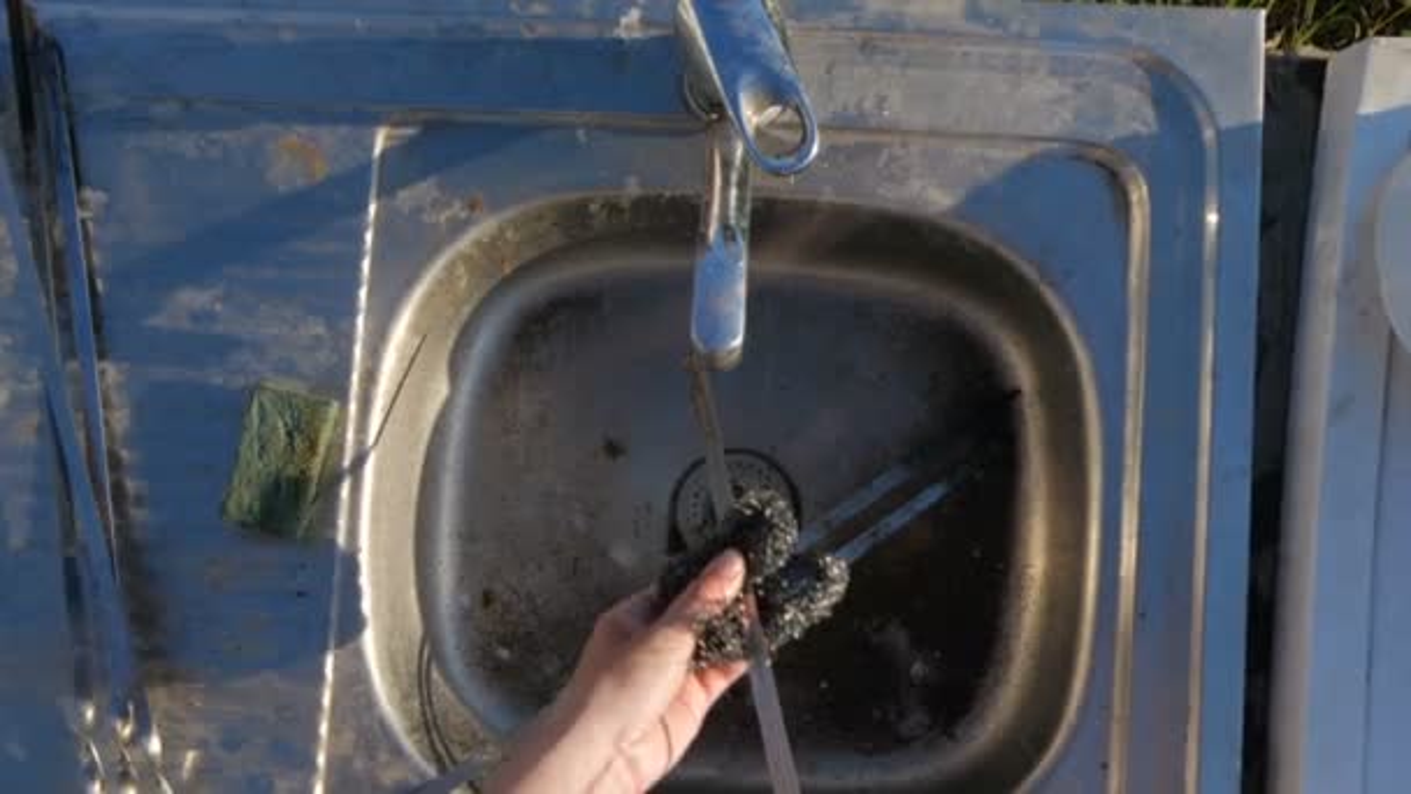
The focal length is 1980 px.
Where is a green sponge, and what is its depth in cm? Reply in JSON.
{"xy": [279, 460], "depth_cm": 115.7}
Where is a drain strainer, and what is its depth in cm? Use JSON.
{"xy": [741, 481], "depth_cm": 133.1}
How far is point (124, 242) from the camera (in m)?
1.17
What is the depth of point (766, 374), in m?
1.34
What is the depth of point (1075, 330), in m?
1.19
